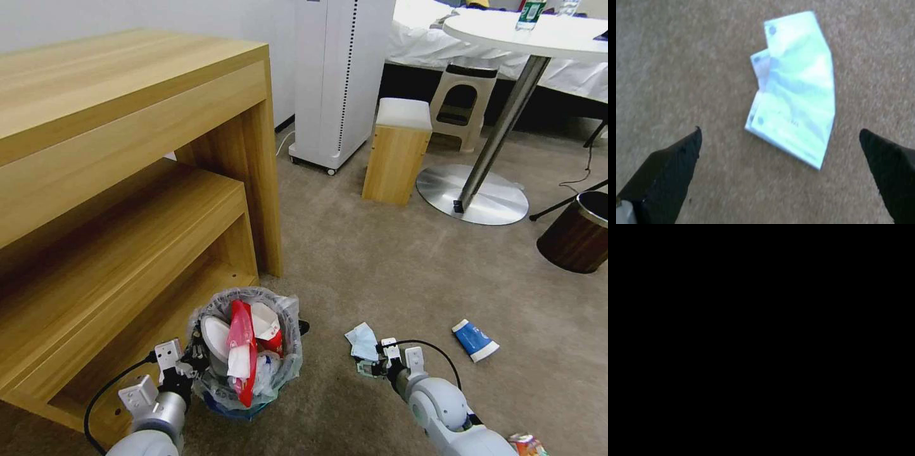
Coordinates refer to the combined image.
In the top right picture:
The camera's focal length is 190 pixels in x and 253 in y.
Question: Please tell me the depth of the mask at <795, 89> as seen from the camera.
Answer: About 0.211 meters.

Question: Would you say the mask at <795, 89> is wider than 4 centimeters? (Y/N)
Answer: Y.

